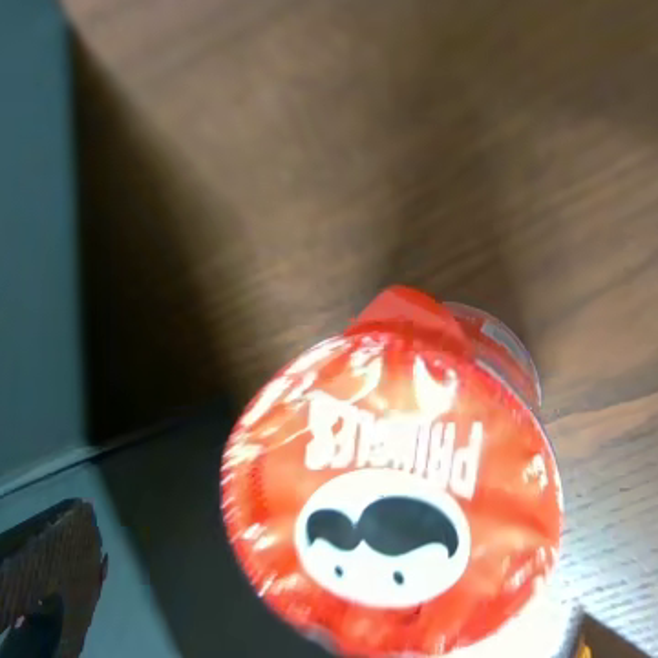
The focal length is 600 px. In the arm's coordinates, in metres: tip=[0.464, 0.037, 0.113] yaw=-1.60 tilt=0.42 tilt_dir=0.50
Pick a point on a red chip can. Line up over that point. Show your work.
Red chip can: at (393, 483)
Going straight down, the gripper lands at: (410, 482)
Gap right in the image ≈ -0.004 m
Gap up in the image ≈ -0.001 m
Image right, in the arm's axes = (cos(yaw), sin(yaw)) = (cos(-1.60), sin(-1.60)) = (-0.029, -1.000)
Image up, in the arm's axes = (-sin(yaw), cos(yaw)) = (1.000, -0.029)
Move = gap right * image right + gap up * image up = -0.004 * (-0.029, -1.000) + (-0.001) * (1.000, -0.029) = (-0.001, 0.004) m
Goal = tip + move = (0.464, 0.037) + (-0.001, 0.004) = (0.463, 0.041) m
Distance to move = sqrt((-0.001)^2 + 0.004^2) = 0.004 m
Lined up before moving (within 0.02 m)? 0.004 < 0.02, so yes
